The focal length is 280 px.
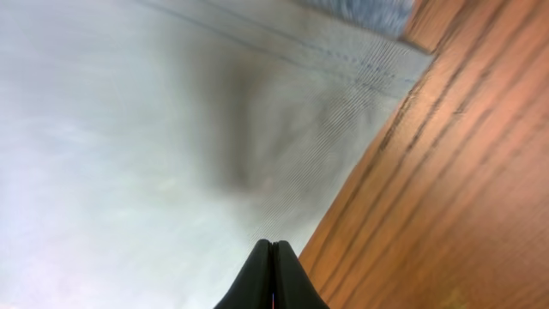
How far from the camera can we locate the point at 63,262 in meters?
0.157

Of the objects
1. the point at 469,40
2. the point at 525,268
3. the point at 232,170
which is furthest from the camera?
the point at 525,268

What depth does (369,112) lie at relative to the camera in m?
0.105

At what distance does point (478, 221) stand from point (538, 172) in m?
0.031

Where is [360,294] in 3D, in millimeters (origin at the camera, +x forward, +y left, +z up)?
(160, -51, -82)

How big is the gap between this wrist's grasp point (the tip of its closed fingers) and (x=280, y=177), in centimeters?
3.6

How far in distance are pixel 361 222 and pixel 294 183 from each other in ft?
0.130

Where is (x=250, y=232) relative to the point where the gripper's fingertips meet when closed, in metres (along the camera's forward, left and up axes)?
(0.044, 0.011, -0.004)

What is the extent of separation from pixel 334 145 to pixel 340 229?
0.154 ft

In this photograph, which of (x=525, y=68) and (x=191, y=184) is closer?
(x=525, y=68)

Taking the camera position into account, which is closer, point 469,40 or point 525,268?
point 469,40

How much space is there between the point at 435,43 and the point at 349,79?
29 mm

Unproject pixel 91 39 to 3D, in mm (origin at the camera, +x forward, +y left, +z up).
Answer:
(96, 63, 40)

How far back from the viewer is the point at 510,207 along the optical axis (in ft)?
0.406

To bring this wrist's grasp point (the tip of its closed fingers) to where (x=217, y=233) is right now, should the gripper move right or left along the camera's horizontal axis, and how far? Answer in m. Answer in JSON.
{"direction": "left", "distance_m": 0.027}

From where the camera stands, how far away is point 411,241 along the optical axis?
137 millimetres

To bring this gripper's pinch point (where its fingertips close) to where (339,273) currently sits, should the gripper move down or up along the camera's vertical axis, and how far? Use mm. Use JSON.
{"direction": "down", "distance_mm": 31}

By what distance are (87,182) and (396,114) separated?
0.137 meters

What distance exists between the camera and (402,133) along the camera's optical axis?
10.8 centimetres

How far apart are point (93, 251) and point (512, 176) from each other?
0.207m

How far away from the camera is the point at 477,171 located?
115mm

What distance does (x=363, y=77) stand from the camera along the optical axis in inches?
3.87

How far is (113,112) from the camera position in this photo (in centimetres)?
10.9

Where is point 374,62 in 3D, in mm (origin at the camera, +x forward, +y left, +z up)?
(95, -35, 31)

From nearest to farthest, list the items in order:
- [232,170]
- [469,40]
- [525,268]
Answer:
1. [469,40]
2. [232,170]
3. [525,268]

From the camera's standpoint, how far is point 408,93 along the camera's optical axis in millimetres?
100

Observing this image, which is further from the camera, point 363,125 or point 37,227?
point 37,227
